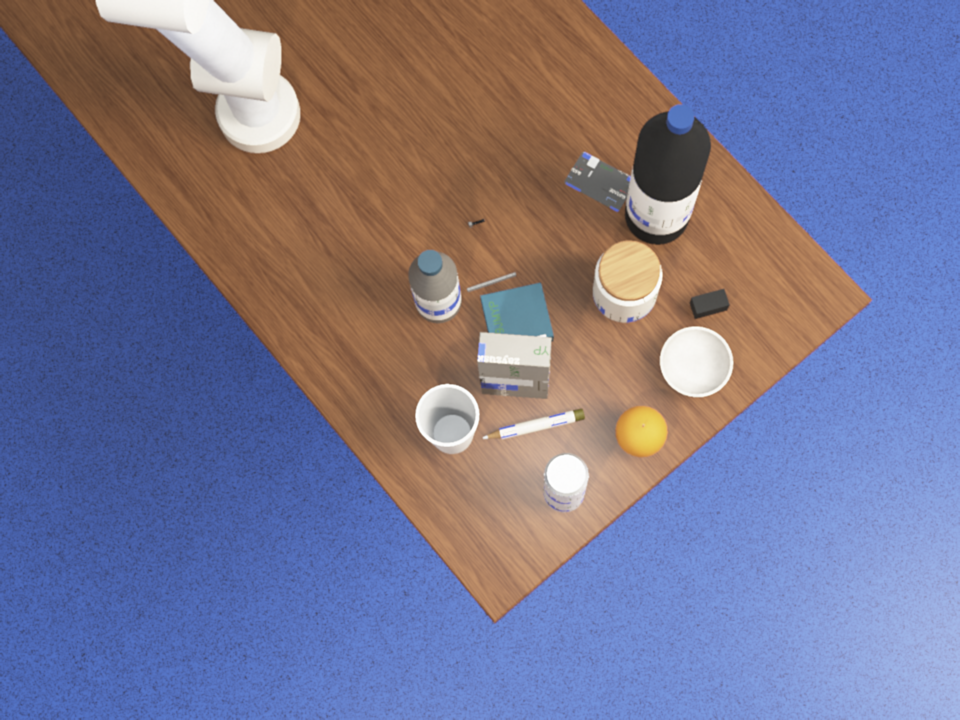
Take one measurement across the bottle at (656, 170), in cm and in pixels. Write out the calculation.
Real size ≈ 8.4 cm
Endpoints: (633, 164), (699, 183)
Size in the image = sqrt((699 - 633)^2 + (183 - 164)^2) = 69 px
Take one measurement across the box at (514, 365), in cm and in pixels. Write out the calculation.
Real size ≈ 8.6 cm
Endpoints: (478, 363), (549, 368)
Size in the image = sqrt((549 - 478)^2 + (368 - 363)^2) = 71 px
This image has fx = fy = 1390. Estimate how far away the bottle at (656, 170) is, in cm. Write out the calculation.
Depth = focal length * real size / size in the image = 1390 * 8.4 / 69 = 169.2 cm
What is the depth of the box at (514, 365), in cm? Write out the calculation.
Depth = focal length * real size / size in the image = 1390 * 8.6 / 71 = 168.4 cm
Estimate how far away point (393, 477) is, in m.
1.804
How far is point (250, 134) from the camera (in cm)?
190.0
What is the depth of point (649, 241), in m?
1.867
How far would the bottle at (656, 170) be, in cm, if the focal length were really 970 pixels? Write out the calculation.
Depth = focal length * real size / size in the image = 970 * 8.4 / 69 = 118.1 cm
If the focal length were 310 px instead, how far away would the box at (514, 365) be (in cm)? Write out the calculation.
Depth = focal length * real size / size in the image = 310 * 8.6 / 71 = 37.5 cm
